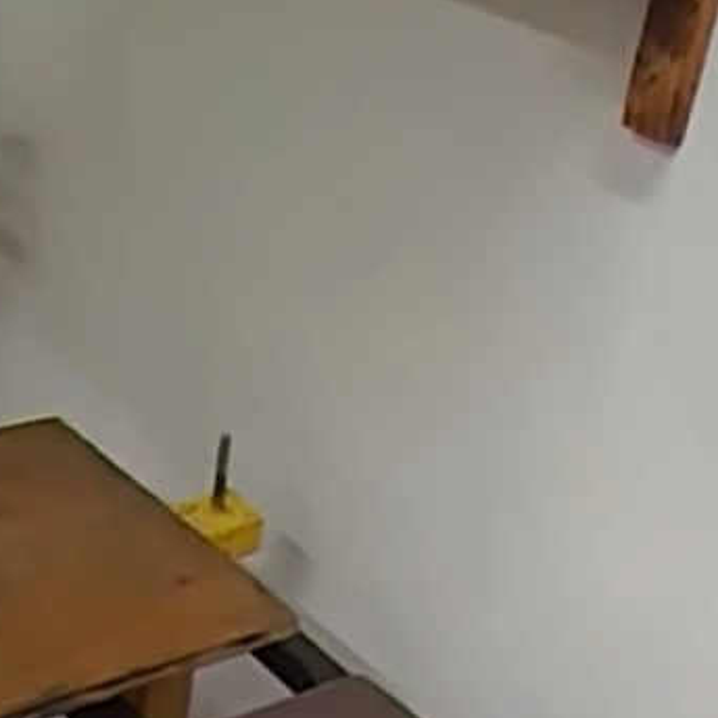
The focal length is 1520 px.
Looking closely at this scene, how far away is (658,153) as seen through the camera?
1181 mm

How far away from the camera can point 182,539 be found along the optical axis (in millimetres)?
1359

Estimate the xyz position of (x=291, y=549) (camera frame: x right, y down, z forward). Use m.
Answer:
(-0.075, 0.211, 1.656)

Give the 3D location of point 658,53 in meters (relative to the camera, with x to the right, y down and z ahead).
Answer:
(0.217, -0.220, 1.115)

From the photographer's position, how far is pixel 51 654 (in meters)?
1.16

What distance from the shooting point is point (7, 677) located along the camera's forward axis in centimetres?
112.9

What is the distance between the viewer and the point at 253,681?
1250 millimetres

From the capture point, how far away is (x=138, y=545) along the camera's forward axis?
1325 mm

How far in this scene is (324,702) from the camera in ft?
3.69

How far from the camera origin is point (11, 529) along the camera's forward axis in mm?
1291

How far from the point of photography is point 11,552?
128.3cm

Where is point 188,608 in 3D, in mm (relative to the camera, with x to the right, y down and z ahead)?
(-143, 210, 1261)

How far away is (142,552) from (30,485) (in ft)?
0.60
